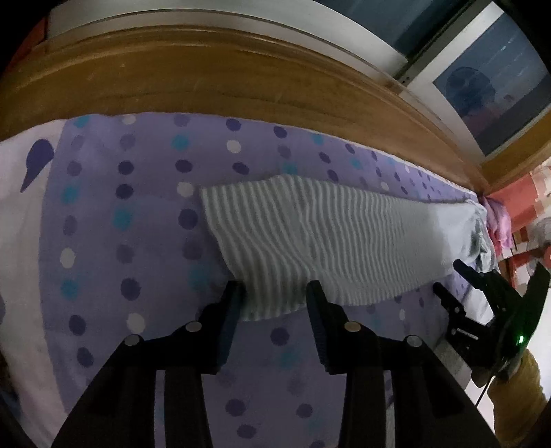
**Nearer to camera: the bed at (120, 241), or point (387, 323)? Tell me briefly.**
The bed at (120, 241) is closer to the camera.

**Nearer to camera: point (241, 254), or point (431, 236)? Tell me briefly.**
Point (241, 254) is closer to the camera.

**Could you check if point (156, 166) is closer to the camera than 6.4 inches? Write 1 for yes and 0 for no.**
1

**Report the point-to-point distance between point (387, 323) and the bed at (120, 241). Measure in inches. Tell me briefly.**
My estimate is 8.1 inches.

